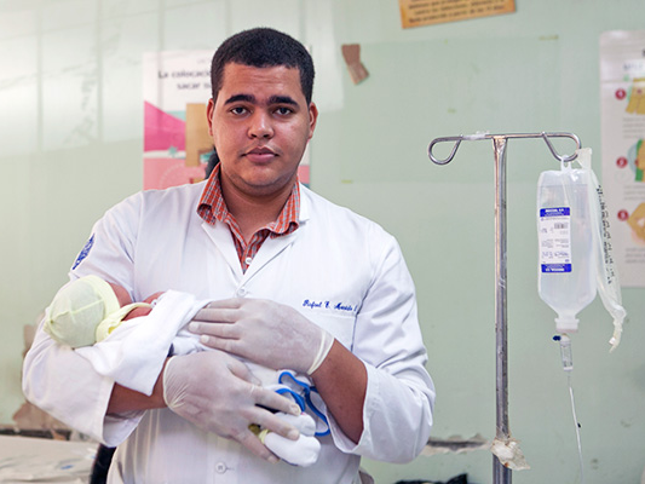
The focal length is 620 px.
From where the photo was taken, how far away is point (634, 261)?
2039 millimetres

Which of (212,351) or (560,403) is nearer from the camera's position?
(212,351)

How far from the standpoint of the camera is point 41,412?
230cm

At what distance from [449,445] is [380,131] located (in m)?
1.11

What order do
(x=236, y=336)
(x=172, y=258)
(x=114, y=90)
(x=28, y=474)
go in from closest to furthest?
1. (x=236, y=336)
2. (x=172, y=258)
3. (x=28, y=474)
4. (x=114, y=90)

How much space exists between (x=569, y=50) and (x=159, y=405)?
70.0 inches

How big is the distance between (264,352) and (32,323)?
166 centimetres

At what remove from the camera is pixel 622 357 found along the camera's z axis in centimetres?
202

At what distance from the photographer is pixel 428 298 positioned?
7.02ft

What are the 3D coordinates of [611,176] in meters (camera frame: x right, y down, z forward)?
(0.97, -0.22, 2.05)

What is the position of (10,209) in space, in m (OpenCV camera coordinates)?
(-1.19, -0.12, 2.38)

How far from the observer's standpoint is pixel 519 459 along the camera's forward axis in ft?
4.10

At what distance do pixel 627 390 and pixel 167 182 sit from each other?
1743 millimetres

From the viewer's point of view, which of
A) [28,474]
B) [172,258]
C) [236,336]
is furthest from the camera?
[28,474]

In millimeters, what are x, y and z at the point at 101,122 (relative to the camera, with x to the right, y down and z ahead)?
(-827, -445, 2324)

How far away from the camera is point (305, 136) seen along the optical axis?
1265mm

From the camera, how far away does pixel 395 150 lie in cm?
216

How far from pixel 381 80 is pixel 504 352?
3.89 ft

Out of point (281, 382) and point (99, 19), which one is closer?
point (281, 382)

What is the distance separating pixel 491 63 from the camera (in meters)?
2.10

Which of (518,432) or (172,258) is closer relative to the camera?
(172,258)

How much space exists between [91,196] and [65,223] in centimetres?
14

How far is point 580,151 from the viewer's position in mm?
1270
